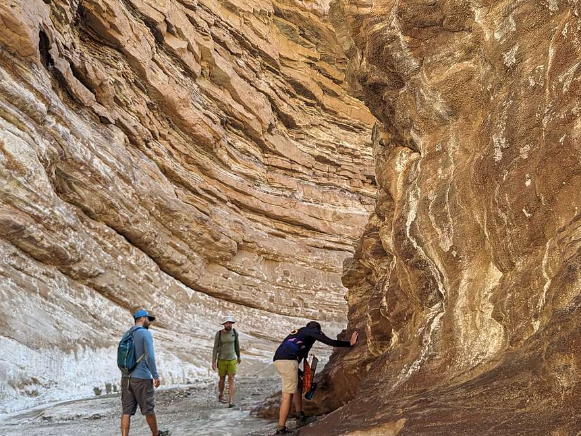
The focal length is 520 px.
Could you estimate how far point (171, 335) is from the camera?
14.2 m

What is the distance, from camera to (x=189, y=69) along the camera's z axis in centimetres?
2107

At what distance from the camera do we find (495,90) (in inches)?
190

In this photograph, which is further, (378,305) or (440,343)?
(378,305)

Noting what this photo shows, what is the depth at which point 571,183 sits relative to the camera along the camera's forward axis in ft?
12.2

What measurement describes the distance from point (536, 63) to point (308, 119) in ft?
75.0

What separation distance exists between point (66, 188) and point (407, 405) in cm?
1164

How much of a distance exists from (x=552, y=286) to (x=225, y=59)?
21.5 metres

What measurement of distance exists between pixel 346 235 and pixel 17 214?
1529 centimetres

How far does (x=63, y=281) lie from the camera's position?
40.2 feet

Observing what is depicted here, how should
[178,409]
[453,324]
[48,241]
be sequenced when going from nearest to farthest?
[453,324], [178,409], [48,241]

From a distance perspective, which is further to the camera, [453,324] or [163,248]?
[163,248]

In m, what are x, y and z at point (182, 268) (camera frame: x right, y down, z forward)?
(-3.48, 1.62, 16.65)

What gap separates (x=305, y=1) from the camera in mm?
26755

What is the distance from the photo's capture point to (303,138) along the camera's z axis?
86.1 ft

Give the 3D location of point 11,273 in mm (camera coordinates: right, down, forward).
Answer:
(-5871, 1174, 10763)

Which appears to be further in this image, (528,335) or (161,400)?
(161,400)

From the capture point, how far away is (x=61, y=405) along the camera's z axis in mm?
8641

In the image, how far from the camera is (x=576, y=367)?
10.3ft

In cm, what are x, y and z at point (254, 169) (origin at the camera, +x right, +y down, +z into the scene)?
(-158, -207, 2237)

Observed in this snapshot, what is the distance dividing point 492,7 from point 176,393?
8.21 metres

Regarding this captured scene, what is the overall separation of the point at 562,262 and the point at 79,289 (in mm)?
11541

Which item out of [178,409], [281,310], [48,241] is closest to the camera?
[178,409]
